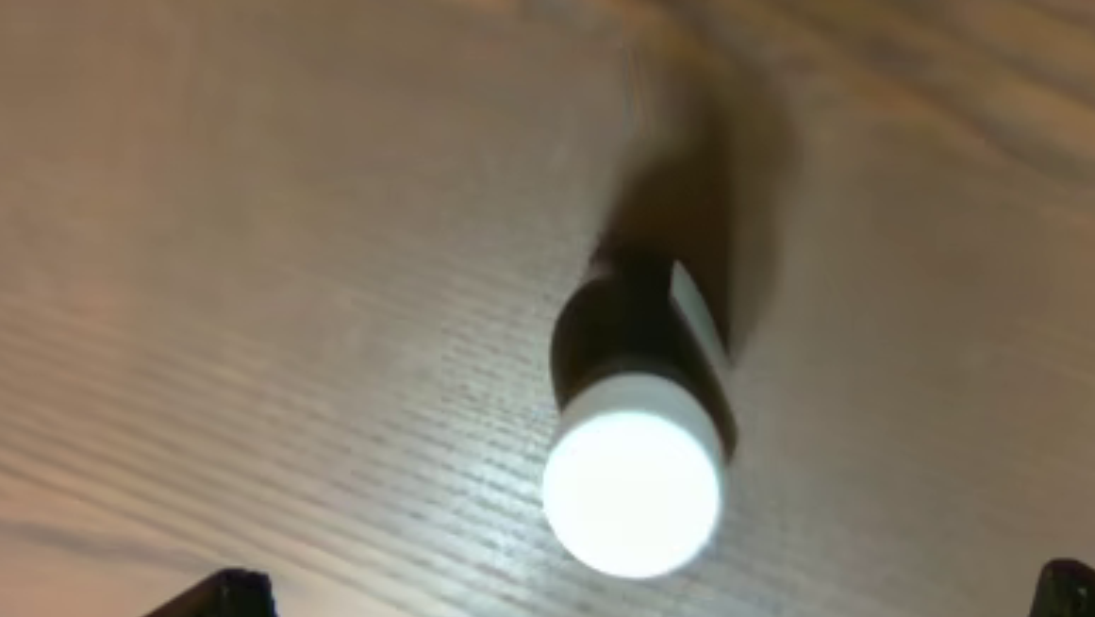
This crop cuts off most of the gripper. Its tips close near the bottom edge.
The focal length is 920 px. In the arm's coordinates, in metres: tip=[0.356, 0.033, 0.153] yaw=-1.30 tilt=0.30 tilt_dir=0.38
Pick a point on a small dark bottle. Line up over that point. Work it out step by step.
Small dark bottle: at (643, 442)
Where the gripper would land: (634, 450)
Error right in the image ~ 0.001 m
Error up in the image ~ 0.002 m
Image right, in the arm's axes = (cos(yaw), sin(yaw)) = (cos(-1.30), sin(-1.30)) = (0.267, -0.964)
Image up, in the arm's axes = (-sin(yaw), cos(yaw)) = (0.964, 0.267)
Move = error right * image right + error up * image up = 0.001 * (0.267, -0.964) + 0.002 * (0.964, 0.267) = (0.002, 0.000) m
New position = tip + move = (0.356, 0.033) + (0.002, 0.000) = (0.358, 0.033) m
Distance to move = sqrt(0.002**2 + 0.000**2) = 0.002 m
Already lined up (within 0.02 m)? 0.002 < 0.02, so yes
